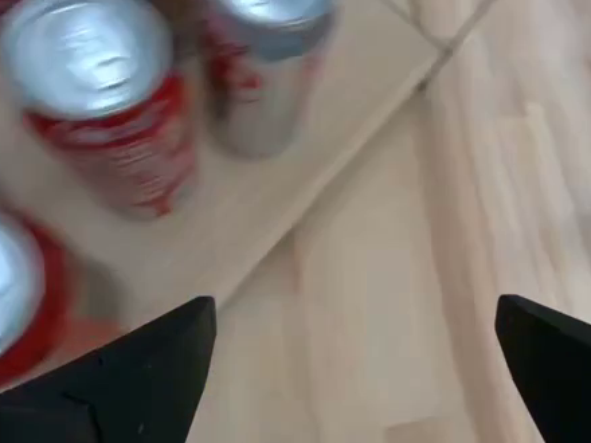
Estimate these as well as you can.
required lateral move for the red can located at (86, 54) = left
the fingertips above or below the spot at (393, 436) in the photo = above
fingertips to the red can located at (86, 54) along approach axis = 7.2 centimetres
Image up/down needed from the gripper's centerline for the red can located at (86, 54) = up
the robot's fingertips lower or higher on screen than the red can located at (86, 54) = lower
